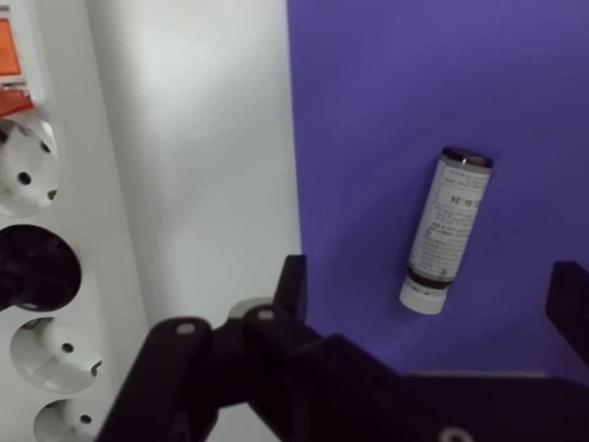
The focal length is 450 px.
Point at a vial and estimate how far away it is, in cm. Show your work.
Pixel: (462, 175)
Edges: (418, 312), (469, 151)
Size in pixels = √((469 − 418)² + (312 − 151)²) = 169 px
Real size ≈ 8.5 cm
Distance = focal length × real size / size in pixels = 450 × 8.5 / 169 = 22.6 cm
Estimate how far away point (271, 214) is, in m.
0.227
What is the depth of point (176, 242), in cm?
22.9
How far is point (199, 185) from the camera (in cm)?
22.1
